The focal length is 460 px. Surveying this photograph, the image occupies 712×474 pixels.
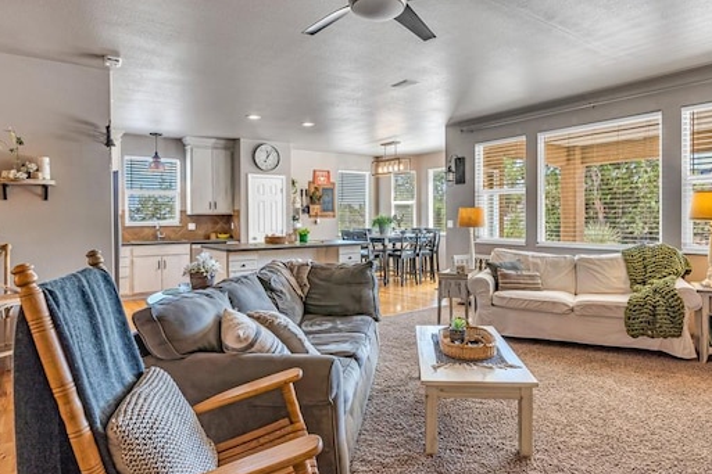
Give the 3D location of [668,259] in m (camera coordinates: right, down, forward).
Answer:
(2.84, 0.21, 4.02)

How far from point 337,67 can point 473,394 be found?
3.04m

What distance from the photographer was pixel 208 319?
2095 mm

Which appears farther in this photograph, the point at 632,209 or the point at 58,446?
the point at 632,209

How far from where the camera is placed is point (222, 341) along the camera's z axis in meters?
2.05

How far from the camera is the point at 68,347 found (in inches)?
47.3

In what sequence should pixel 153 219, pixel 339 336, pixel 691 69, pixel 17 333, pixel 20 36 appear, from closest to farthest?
pixel 17 333 → pixel 339 336 → pixel 20 36 → pixel 691 69 → pixel 153 219

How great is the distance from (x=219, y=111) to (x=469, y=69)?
3283mm

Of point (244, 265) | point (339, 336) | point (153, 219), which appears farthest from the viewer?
point (153, 219)

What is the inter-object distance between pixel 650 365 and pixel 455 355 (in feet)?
6.93

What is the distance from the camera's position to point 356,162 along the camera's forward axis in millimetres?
9849

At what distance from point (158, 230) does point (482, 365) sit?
661 centimetres

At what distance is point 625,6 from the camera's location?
2817 millimetres

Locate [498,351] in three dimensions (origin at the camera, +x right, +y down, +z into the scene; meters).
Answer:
(0.84, 0.67, 2.67)

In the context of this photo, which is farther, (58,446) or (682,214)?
(682,214)

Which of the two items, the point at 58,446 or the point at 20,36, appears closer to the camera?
the point at 58,446

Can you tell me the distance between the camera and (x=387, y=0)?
2.15 meters

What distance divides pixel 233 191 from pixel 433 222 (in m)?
3.99

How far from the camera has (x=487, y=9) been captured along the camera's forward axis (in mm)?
2879

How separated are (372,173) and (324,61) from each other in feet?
20.1

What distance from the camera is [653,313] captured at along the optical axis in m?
3.67

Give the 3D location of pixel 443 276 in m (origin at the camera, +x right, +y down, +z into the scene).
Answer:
(0.92, 0.41, 4.78)

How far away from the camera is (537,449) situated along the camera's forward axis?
2.35m
